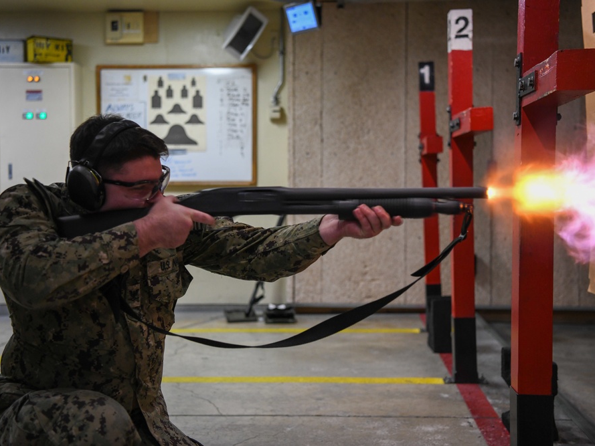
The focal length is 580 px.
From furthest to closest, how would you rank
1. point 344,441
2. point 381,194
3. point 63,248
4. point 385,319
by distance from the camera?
point 385,319 > point 344,441 > point 381,194 > point 63,248

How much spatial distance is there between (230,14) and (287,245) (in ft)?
15.8

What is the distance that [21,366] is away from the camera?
1.91m

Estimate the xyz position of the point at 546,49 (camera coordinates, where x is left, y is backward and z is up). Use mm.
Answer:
(-941, -2182, 655)

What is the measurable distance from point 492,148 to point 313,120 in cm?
192

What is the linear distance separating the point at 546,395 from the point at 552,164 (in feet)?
2.89

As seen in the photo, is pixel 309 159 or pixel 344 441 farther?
pixel 309 159

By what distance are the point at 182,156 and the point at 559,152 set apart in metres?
3.97

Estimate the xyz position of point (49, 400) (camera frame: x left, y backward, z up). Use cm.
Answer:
(75, -176, -54)

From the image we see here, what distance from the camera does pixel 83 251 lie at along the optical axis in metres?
1.71

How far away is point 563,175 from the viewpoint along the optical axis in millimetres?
2288

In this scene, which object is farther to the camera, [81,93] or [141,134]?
[81,93]

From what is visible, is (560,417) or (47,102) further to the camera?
(47,102)

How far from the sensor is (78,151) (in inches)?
77.8

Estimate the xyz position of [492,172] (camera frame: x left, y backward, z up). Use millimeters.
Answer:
(-2035, -6042, 532)

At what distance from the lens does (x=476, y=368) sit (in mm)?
3861

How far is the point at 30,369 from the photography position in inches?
74.6

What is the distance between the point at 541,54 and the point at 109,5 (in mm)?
5272

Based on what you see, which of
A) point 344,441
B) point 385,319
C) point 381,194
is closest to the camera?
point 381,194

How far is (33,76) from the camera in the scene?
6332 mm

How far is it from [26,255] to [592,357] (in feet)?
14.3

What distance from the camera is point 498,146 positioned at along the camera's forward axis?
6053 mm

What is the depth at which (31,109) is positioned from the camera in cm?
637
